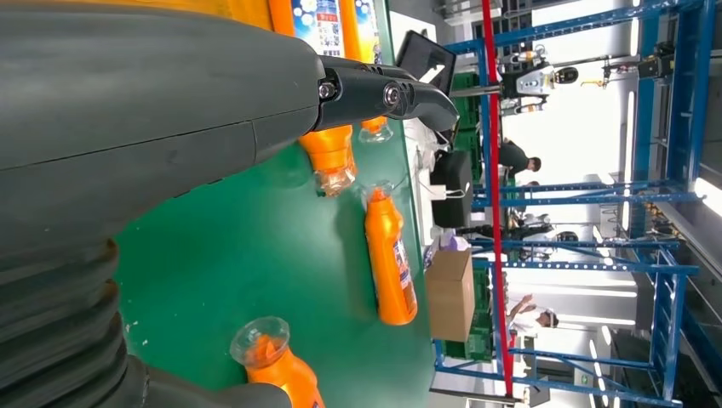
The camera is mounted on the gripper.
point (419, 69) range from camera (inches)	37.1
